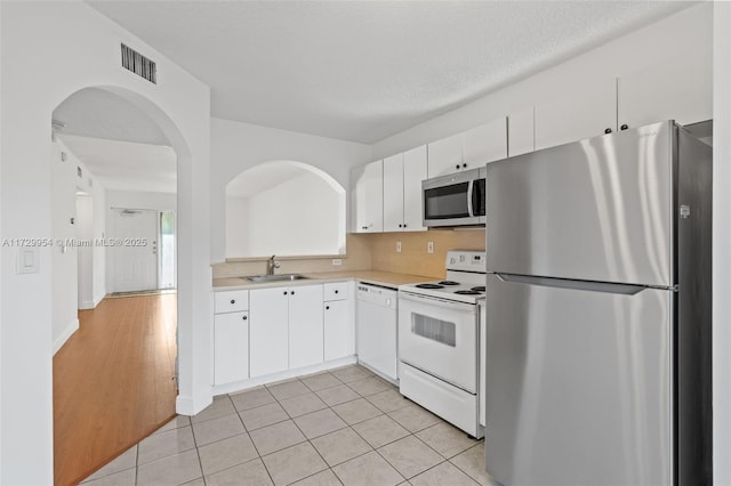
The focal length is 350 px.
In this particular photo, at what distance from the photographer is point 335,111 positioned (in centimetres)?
322

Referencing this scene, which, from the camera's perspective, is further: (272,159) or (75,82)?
(272,159)

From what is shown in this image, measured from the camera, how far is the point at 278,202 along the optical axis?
8023 mm

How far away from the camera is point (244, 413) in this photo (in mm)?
2609

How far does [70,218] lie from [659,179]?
19.3 ft

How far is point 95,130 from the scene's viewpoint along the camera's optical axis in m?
3.34

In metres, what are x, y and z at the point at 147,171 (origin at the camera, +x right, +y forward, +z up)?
(-3.76, 6.12, 1.23)

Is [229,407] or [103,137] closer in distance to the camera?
[229,407]

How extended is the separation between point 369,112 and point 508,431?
106 inches

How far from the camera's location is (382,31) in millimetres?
2010

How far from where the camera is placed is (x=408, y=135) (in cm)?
373

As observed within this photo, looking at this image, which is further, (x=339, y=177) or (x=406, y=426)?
(x=339, y=177)

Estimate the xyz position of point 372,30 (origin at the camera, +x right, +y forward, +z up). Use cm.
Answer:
(4, 200, 120)

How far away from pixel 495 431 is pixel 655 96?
1848mm

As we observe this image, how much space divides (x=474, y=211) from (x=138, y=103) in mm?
2297

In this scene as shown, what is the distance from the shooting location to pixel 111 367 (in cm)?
349

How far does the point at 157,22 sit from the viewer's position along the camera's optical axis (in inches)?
76.0

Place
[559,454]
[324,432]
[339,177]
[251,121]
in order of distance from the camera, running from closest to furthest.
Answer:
[559,454] → [324,432] → [251,121] → [339,177]

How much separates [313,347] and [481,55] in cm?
271

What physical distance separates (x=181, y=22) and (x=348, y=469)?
2629 mm

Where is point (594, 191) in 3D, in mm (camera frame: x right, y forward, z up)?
(904, 1399, 205)

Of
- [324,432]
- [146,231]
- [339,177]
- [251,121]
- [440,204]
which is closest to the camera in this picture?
[324,432]

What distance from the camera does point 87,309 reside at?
6.08 meters
